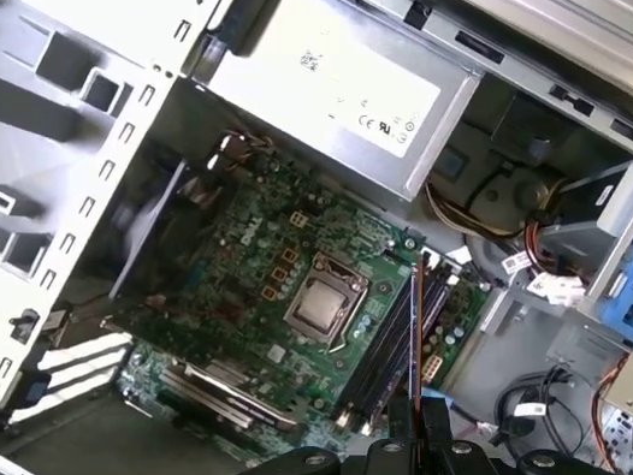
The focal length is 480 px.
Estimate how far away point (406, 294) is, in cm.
39.5
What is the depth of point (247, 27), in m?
0.253
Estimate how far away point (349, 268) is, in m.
0.401
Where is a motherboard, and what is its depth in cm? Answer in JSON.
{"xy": [285, 320], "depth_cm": 40.2}
